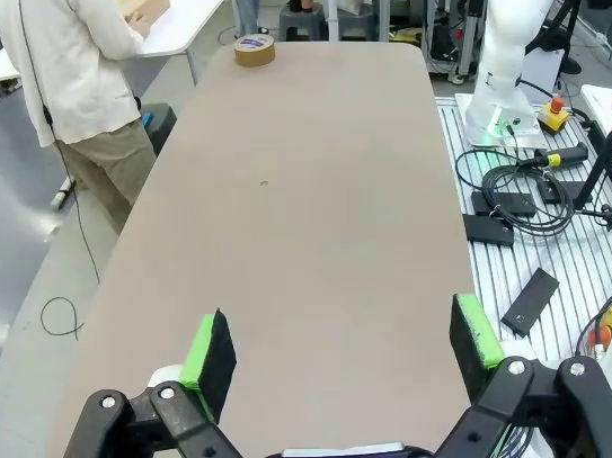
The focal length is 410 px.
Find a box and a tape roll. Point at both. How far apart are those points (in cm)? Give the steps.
Box: pixel (150, 1), depth ≈ 136.3 cm
Tape roll: pixel (255, 47), depth ≈ 104.9 cm
Difference across the image ≈ 56.0 cm
Depth difference = 136.3 - 104.9 = 31.4 cm
Straight-line distance = √(difference across the image² + depth difference²) = √(56.0² + 31.4²) = 64.2 cm
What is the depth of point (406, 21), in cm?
267.3
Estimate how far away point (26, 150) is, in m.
2.494
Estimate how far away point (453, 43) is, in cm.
245.6
